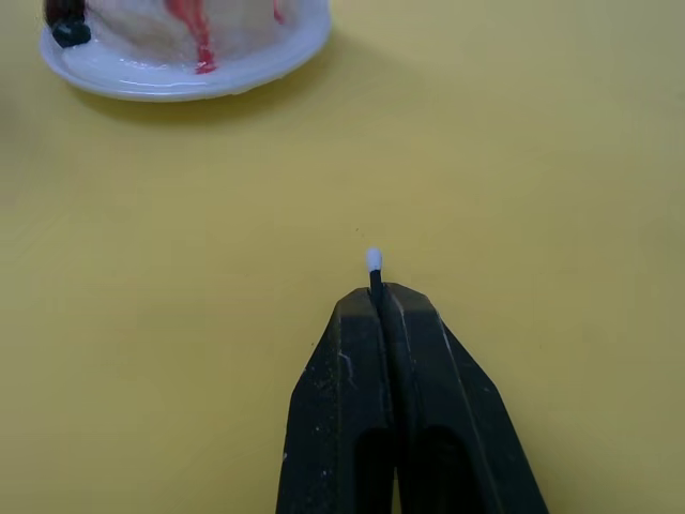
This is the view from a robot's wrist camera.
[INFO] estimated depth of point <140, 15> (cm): 14.1
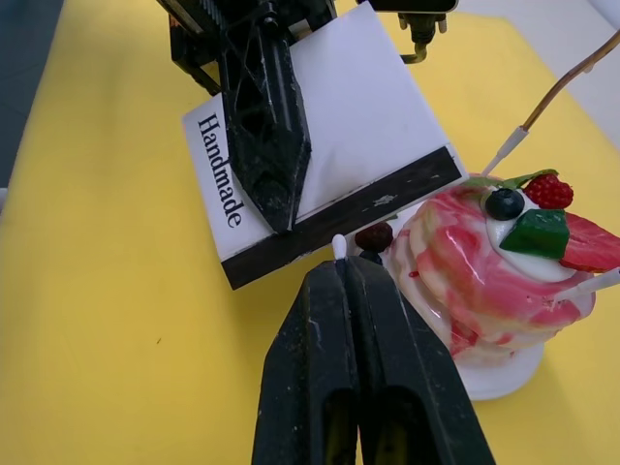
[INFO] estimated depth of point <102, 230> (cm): 19.3
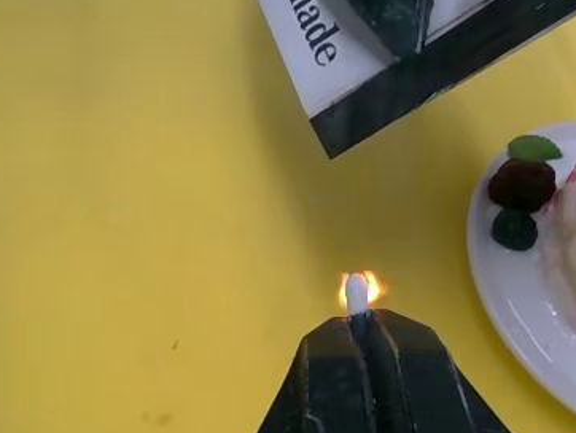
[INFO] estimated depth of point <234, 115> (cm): 22.5
